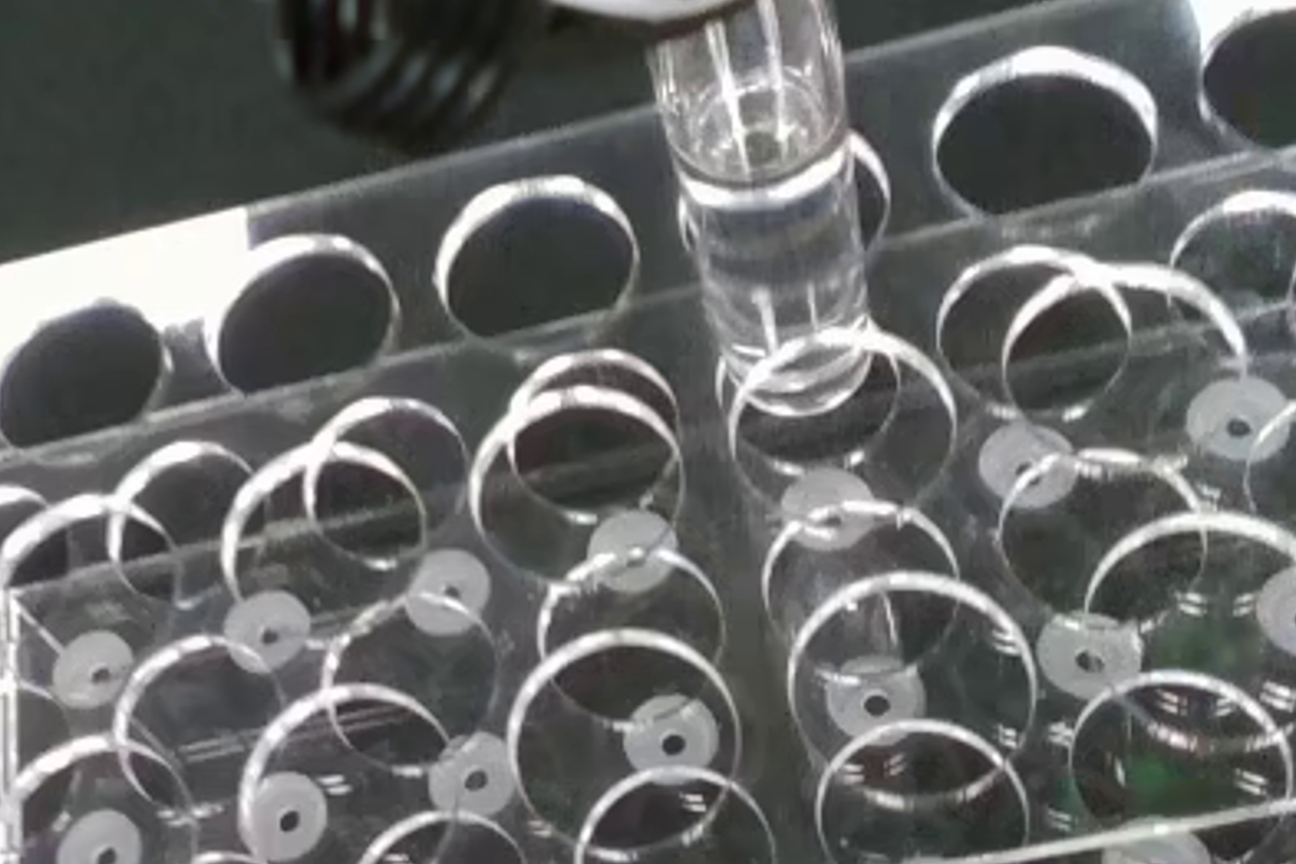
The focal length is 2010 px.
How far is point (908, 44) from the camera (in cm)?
19.4
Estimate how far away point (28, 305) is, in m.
0.207
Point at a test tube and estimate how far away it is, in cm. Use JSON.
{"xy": [746, 87], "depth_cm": 16.9}
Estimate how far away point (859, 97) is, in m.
0.194
